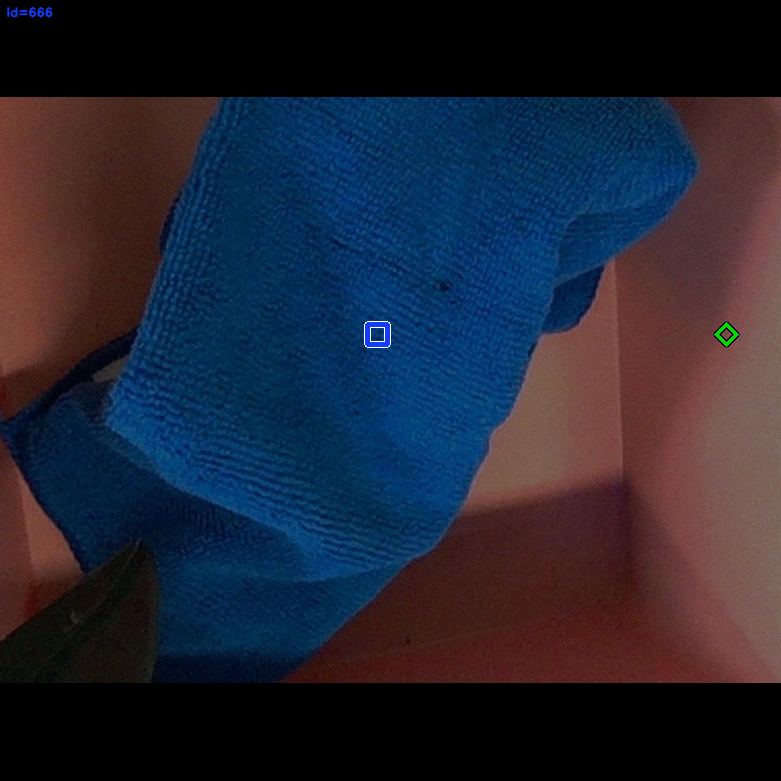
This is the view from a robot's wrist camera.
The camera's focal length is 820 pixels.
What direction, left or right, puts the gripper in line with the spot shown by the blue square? Left.
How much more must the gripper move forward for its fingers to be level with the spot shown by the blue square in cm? About 11.0 centimetres.
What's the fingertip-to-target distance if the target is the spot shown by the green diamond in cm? The gap is 18.6 centimetres.
